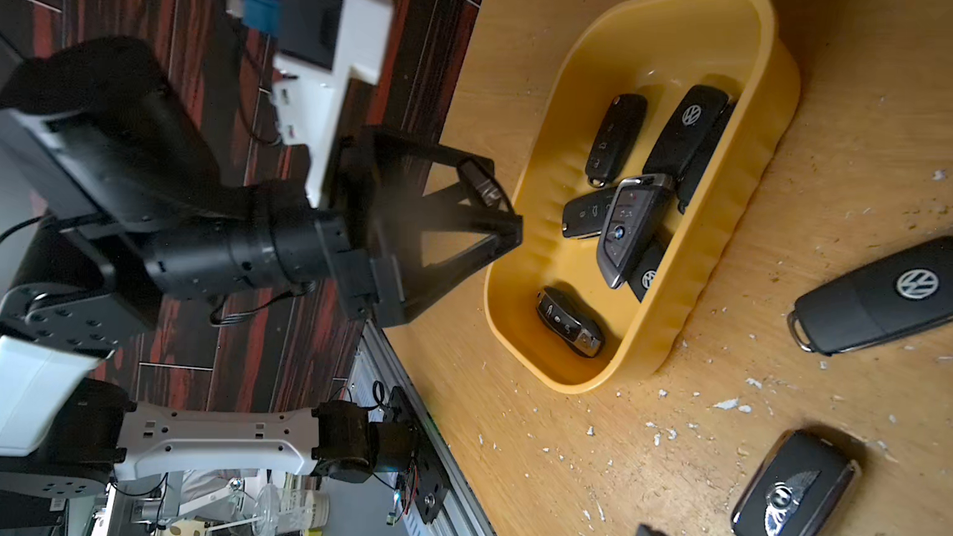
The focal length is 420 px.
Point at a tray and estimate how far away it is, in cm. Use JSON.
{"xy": [689, 35], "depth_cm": 28.9}
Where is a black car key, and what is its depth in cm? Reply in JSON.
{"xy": [917, 305], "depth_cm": 18.4}
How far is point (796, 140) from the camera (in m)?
0.25
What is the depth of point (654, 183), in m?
0.29
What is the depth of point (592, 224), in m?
0.35
